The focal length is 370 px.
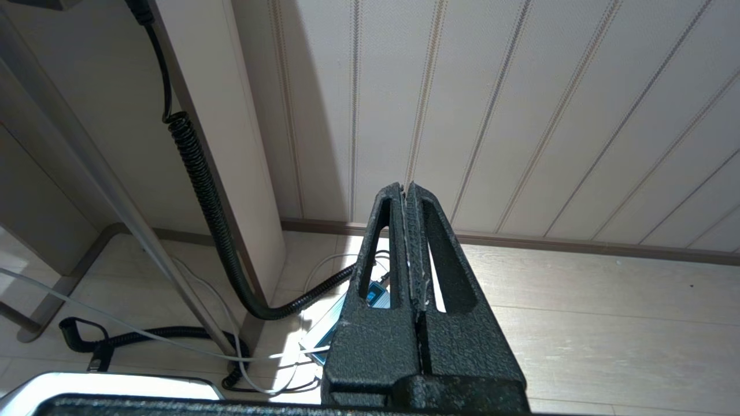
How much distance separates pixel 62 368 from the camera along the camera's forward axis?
72.9cm

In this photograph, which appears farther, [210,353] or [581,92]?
[210,353]

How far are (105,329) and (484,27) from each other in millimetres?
896

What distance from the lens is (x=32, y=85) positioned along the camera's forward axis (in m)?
0.26

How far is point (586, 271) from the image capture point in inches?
34.82

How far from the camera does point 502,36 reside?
503 mm

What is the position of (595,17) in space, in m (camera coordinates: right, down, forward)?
(0.285, -0.244, 0.470)

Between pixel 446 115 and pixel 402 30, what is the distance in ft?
0.52

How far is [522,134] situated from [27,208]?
0.94m

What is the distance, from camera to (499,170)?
27.31 inches

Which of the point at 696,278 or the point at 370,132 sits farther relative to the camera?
the point at 696,278

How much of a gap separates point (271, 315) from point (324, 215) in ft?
0.85

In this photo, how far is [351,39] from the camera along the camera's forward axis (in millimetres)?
537

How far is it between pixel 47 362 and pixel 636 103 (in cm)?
115.9

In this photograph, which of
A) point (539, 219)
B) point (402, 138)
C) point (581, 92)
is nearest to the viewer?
point (581, 92)

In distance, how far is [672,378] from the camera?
0.74 m

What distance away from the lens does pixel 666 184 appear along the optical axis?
2.220 feet

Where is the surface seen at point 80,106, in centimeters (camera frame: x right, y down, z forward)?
(-49.8, -17.6, 63.1)

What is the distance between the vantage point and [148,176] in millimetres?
764

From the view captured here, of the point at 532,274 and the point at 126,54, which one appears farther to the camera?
the point at 532,274

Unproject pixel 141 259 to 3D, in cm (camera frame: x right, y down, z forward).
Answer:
(-54.3, 11.9, 87.6)

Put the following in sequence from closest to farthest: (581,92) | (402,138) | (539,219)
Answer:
1. (581,92)
2. (402,138)
3. (539,219)

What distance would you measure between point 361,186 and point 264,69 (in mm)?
301
